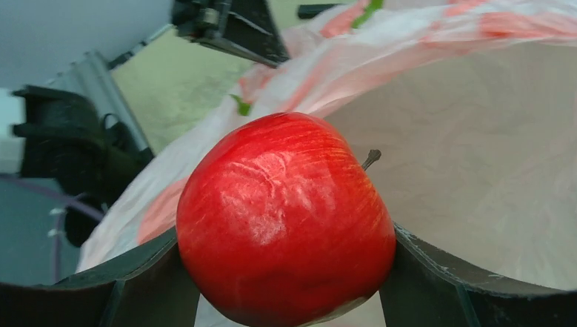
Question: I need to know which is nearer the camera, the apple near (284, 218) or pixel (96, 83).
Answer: apple near (284, 218)

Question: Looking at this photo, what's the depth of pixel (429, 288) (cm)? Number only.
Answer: 8.2

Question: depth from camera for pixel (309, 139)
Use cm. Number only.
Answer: 10.0

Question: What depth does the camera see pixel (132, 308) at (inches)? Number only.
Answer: 2.9

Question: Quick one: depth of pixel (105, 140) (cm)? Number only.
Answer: 35.0

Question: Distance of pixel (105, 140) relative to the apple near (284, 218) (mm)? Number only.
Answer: 331

